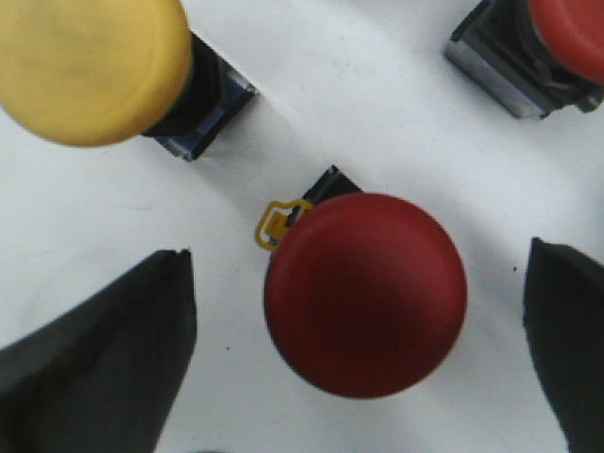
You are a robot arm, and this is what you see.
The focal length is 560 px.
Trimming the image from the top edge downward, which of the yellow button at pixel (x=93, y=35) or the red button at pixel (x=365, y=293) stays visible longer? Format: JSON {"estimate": "the red button"}
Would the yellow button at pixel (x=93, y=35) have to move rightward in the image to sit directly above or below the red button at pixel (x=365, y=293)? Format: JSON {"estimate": "yes"}
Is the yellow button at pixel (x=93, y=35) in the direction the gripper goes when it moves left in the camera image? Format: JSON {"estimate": "yes"}
